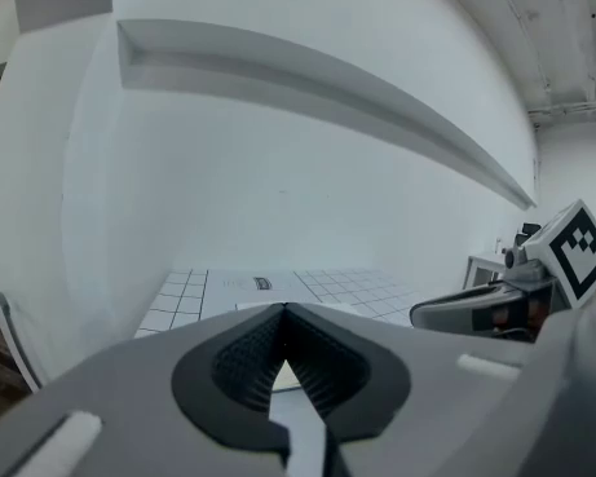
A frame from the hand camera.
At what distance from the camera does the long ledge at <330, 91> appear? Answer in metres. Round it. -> 0.60 metres
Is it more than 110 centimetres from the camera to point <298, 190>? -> no
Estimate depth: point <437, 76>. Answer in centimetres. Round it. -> 62 centimetres
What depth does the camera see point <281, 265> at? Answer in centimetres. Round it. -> 69 centimetres
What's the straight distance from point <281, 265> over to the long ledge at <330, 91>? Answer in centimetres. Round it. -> 68 centimetres
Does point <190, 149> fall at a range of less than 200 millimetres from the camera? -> no
